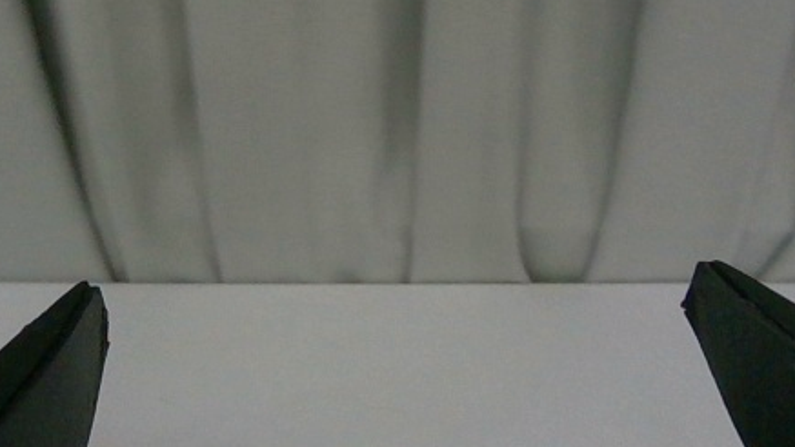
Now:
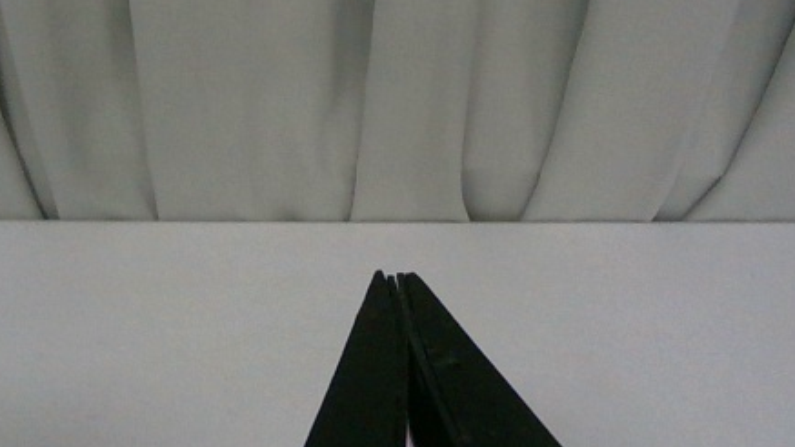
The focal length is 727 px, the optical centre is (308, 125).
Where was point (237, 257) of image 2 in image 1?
[298, 318]
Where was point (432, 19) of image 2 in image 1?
[479, 78]
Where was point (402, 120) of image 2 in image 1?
[456, 179]
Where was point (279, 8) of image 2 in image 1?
[332, 73]
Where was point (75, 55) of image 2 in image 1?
[144, 123]
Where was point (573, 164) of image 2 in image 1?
[633, 221]
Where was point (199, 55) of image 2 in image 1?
[257, 119]
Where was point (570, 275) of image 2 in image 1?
[637, 336]
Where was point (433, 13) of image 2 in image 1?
[480, 73]
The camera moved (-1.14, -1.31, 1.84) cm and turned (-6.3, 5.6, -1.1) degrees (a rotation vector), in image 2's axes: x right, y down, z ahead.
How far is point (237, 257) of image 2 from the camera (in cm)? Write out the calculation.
In image 1: (298, 318)
Lens distortion: small
With the camera's turn undone = (298, 318) rotated by (6.3, -5.6, 1.1) degrees = (225, 235)
Shift in y = 235 − 257 = -22 px
Pixels from centre = 235 − 125 = 110 px
Depth = (focal length × move down − pixels from centre × move ahead) / shift = (727 × (-1.31) − 110 × 1.84) / (-22) = (-952.37 − 202.4) / (-22) = -1154.77 / (-22) = 52.5 cm
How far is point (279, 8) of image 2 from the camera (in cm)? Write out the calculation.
In image 1: (332, 73)
Lens distortion: small
With the camera's turn undone = (332, 73) rotated by (6.3, -5.6, 1.1) degrees = (262, -9)
Shift in x = 262 − 279 = -17 px
Pixels from centre = 262 − 308 = -46 px
Depth = (focal length × move right − pixels from centre × move ahead) / shift = (727 × (-1.14) − (-46) × 1.84) / (-17) = (-828.78 − (-84.64)) / (-17) = -744.14 / (-17) = 43.8 cm
